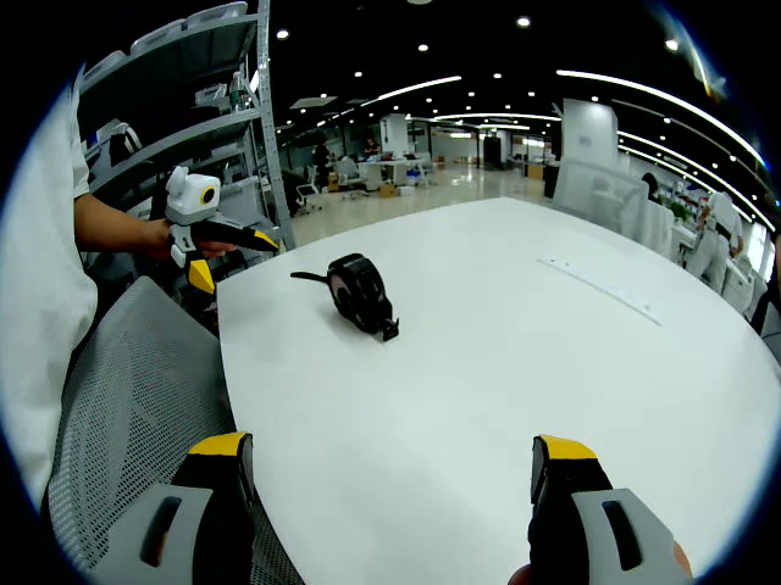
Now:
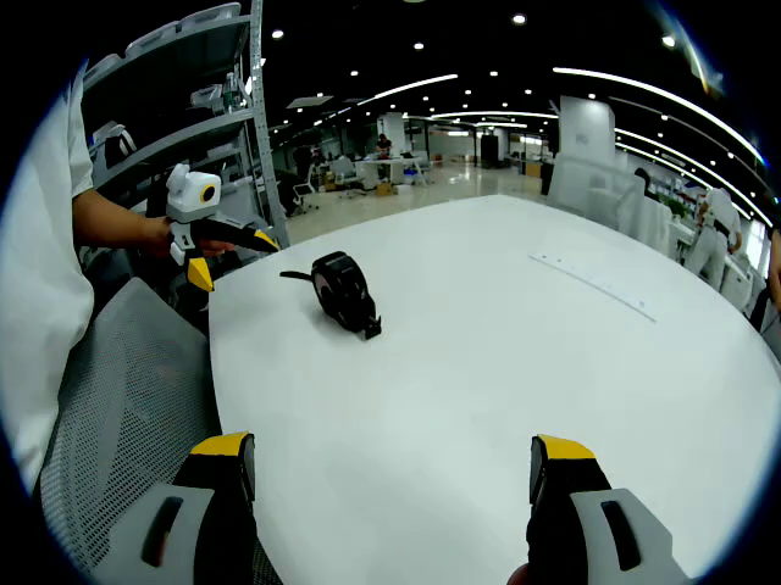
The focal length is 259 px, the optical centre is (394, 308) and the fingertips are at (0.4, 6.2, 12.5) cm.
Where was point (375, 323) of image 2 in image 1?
[393, 325]
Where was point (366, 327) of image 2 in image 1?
[384, 329]
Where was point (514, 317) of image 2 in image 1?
[526, 320]
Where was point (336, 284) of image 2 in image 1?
[354, 286]
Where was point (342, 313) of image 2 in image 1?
[359, 315]
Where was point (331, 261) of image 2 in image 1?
[349, 263]
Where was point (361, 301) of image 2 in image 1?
[379, 303]
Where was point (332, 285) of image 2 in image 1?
[350, 287]
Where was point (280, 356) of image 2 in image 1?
[289, 357]
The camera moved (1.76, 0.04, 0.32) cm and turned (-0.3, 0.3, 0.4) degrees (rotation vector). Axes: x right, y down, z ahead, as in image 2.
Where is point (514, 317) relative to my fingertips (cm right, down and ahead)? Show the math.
Same point in image 1: (526, 320)
Lens distortion: too large to triangulate
Estimated depth ≈ 30.0 cm
Right of the camera ≈ 15.0 cm
Down from the camera ≈ 1.1 cm
Offset = (right, down, depth) - fingertips = (15.0, 1.1, 30.0) - (0.4, 6.2, 12.5) = (14.6, -5.1, 17.5) cm
Would the fingertips close on that exact spot? no
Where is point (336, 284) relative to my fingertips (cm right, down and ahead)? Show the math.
Same point in image 1: (354, 286)
Lens distortion: too large to triangulate
Estimated depth ≈ 30.3 cm
Right of the camera ≈ -7.0 cm
Down from the camera ≈ -2.9 cm
Offset = (right, down, depth) - fingertips = (-7.0, -2.9, 30.3) - (0.4, 6.2, 12.5) = (-7.4, -9.1, 17.8) cm
Would the fingertips close on that exact spot? no
